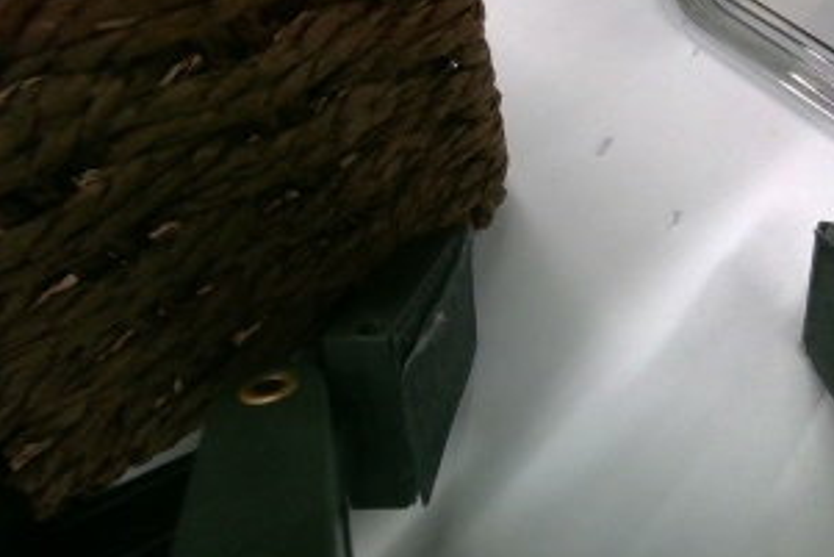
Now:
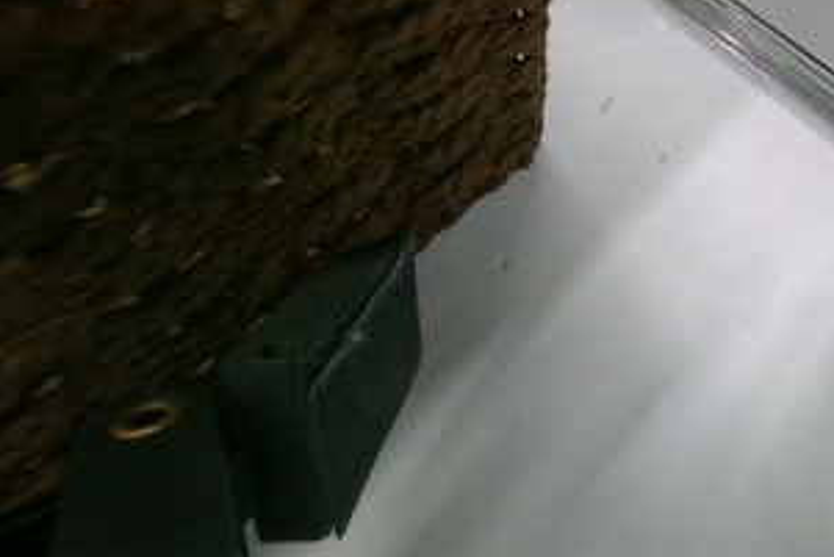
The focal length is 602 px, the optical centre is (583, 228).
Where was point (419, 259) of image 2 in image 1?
hidden
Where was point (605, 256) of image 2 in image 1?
[587, 351]
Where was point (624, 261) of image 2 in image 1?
[614, 360]
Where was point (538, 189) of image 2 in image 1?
[504, 257]
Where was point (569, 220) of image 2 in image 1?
[541, 298]
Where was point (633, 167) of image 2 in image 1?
[635, 227]
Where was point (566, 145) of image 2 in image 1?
[546, 198]
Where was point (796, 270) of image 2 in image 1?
out of view
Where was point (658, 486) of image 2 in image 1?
out of view
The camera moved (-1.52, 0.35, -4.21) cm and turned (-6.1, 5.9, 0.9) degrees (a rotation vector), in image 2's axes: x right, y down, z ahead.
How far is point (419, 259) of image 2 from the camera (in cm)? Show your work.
In image 1: hidden, so can't triangulate
Depth ≈ 14.1 cm
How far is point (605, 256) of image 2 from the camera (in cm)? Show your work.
In image 1: (587, 351)
Lens distortion: small
Without the rotation = (587, 351) rotated by (6.1, -5.9, -0.9) degrees = (527, 286)
Disparity in x = 527 - 605 = -78 px
Pixels from centre = 527 - 583 = -56 px
Depth = (focal length * move right - pixels from centre * move ahead) / disparity = (602 * (-1.52) - (-56) * (-4.21)) / (-78) = (-915.04 - 235.76) / (-78) = -1150.8 / (-78) = 14.8 cm
